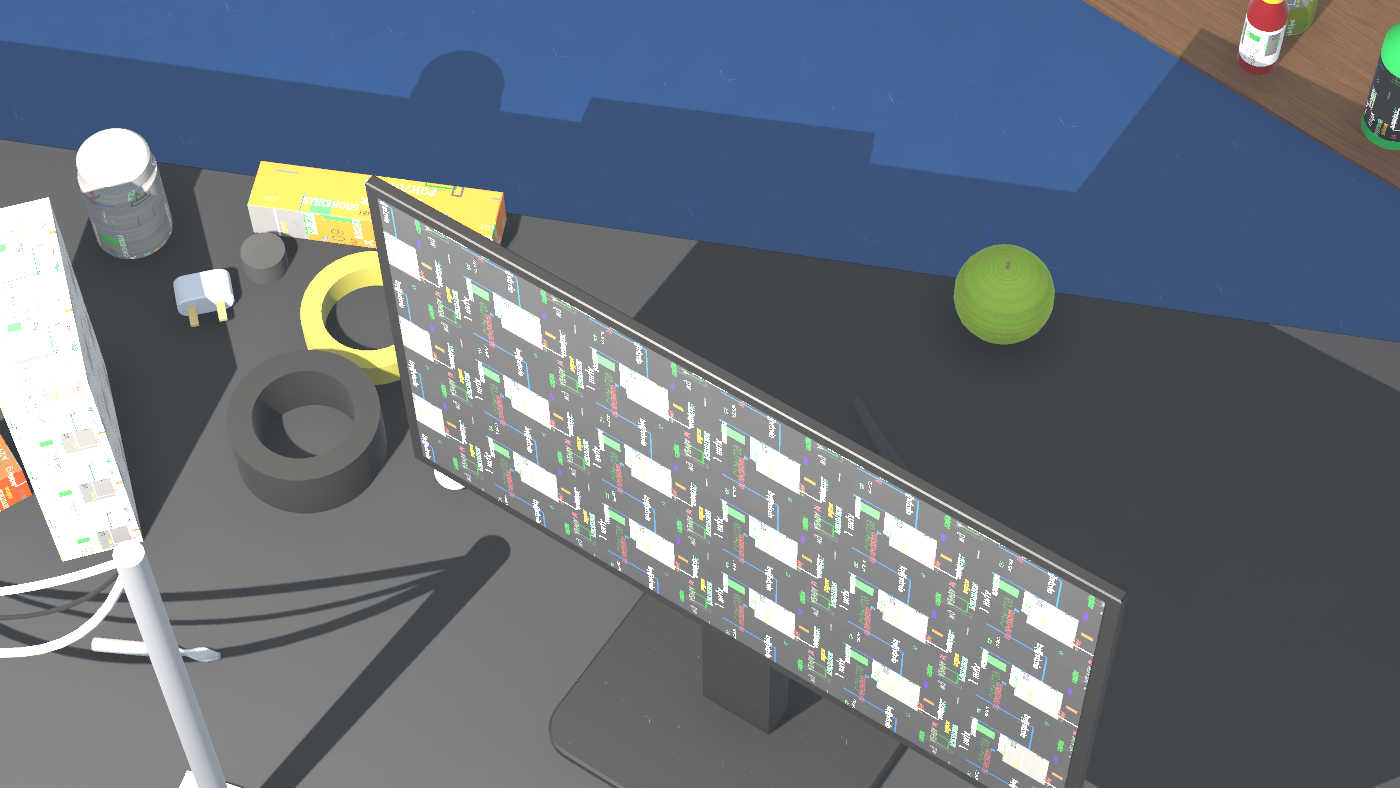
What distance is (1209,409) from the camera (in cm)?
221.7

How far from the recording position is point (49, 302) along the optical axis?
201.5cm

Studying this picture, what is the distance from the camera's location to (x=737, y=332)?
7.410 feet

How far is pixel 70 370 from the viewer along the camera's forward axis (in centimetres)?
198.6

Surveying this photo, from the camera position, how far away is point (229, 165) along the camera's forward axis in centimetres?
326.6

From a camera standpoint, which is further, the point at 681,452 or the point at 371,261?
the point at 371,261

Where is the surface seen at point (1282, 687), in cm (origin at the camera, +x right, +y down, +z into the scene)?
(41.4, 20.8, 209.2)

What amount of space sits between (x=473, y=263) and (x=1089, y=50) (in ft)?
5.60

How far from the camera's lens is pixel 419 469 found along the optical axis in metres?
2.20

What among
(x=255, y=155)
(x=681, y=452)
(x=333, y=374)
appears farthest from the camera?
(x=255, y=155)

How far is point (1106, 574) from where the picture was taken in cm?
214.3

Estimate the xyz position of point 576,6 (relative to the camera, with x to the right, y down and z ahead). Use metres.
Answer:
(-0.142, -0.445, 3.381)

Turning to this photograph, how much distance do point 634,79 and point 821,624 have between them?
5.112 feet

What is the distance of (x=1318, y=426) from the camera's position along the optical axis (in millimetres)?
2208

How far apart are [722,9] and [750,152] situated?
207 mm

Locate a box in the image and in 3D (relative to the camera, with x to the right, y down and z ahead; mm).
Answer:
[59,389], at (-430, -3, 1979)

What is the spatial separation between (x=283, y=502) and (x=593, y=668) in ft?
0.88

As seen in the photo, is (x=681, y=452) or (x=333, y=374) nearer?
(x=681, y=452)
